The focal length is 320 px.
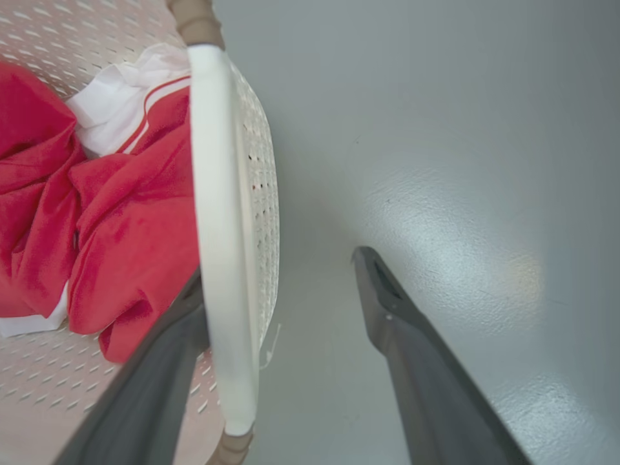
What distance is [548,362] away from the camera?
212 millimetres

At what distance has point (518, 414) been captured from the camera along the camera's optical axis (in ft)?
0.720

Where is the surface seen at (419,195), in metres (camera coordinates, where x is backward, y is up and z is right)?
(-0.207, 0.023, 0.068)

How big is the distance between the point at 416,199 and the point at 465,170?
32mm

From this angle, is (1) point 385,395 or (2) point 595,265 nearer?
(2) point 595,265

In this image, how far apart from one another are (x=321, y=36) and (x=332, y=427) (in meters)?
0.273

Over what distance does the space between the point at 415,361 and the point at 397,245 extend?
148mm

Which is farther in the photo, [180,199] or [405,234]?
[405,234]

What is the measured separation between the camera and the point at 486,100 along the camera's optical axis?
0.194m

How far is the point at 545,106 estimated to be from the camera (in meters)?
0.190

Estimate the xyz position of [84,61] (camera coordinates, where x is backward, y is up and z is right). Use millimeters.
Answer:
(-175, 104, -136)

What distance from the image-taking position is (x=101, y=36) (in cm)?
15.8

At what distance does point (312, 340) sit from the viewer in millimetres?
232

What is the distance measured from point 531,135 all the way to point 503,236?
0.060m

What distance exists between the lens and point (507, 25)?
0.611 feet

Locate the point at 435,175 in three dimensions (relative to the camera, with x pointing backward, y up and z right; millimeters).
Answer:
(-204, 35, 77)

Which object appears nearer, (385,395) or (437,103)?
(437,103)

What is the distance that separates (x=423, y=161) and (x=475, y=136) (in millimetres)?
31

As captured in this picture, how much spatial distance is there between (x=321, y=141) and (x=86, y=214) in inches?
6.38

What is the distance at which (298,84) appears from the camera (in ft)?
0.680

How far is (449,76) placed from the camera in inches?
7.67
